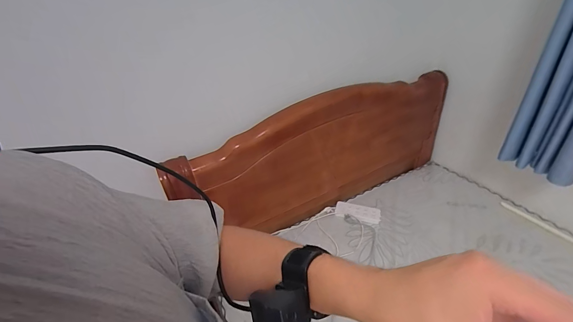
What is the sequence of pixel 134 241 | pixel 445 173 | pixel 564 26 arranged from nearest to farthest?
pixel 134 241
pixel 564 26
pixel 445 173

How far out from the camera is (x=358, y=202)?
1.573 metres

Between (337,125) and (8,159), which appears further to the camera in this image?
(337,125)

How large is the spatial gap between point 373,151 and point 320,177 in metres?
0.311

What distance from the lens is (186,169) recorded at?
105.4 centimetres

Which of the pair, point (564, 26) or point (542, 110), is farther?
point (542, 110)

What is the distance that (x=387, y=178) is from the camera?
161.6 centimetres

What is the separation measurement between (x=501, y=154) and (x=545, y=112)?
0.684ft

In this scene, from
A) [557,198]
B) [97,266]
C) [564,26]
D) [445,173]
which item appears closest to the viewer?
[97,266]

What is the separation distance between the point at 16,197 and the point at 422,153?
1.774 m

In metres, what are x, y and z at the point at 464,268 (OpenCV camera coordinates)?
(0.117, 0.071, 0.195)

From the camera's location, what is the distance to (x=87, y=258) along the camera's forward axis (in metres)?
0.196

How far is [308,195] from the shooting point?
1350 mm

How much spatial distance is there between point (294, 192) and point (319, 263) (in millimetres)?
1024

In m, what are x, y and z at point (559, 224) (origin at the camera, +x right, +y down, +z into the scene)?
(1.266, 0.293, 1.369)

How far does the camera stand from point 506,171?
5.728ft

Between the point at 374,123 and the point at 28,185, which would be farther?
the point at 374,123

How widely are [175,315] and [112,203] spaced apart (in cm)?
10.3

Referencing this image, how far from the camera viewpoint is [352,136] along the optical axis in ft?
4.266

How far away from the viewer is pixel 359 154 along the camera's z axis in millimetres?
1375

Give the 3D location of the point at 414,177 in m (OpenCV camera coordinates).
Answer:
(0.713, 0.091, 1.644)

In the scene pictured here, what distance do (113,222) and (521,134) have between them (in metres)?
1.388

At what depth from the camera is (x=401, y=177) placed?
64.58 inches
